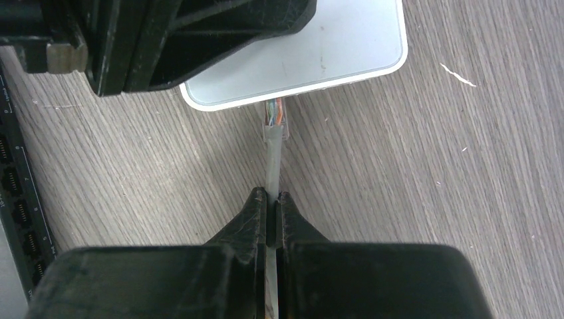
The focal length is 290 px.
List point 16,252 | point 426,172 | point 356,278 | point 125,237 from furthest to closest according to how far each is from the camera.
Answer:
1. point 426,172
2. point 125,237
3. point 16,252
4. point 356,278

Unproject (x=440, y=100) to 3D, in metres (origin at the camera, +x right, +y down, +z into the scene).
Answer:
(0.091, -0.035, 0.160)

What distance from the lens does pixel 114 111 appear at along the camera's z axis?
137 mm

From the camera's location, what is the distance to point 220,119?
0.474 ft

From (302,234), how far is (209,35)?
0.222 ft

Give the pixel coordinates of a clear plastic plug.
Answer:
(276, 120)

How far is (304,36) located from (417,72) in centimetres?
7.4

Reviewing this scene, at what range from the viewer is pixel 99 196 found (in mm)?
140

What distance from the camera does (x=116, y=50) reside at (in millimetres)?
55

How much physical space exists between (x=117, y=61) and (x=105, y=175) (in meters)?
0.100

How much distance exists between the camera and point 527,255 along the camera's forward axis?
0.600 ft

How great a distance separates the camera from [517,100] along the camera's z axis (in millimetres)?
167

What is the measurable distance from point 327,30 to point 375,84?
0.047 meters

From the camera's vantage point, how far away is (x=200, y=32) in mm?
86

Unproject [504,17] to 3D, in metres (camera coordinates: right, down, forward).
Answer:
(0.127, -0.082, 0.160)

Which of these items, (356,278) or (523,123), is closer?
(356,278)

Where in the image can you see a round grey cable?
(273, 166)

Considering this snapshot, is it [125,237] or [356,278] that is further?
[125,237]

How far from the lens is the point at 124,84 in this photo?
66 millimetres
